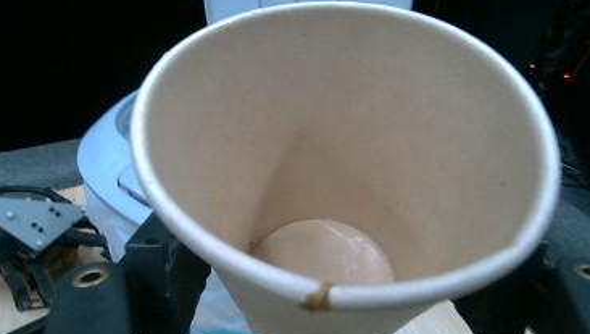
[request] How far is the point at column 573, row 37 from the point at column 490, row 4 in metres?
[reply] around 0.52 meters
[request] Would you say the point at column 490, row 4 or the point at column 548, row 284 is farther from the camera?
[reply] the point at column 490, row 4
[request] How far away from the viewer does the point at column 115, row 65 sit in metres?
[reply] around 1.35 meters
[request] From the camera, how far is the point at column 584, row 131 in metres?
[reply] around 1.56 meters
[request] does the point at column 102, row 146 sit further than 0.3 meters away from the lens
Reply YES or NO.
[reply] NO
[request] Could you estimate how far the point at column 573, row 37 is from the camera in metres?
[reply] around 1.57 meters
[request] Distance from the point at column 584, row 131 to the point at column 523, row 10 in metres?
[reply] around 0.66 meters
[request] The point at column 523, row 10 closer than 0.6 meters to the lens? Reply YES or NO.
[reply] NO
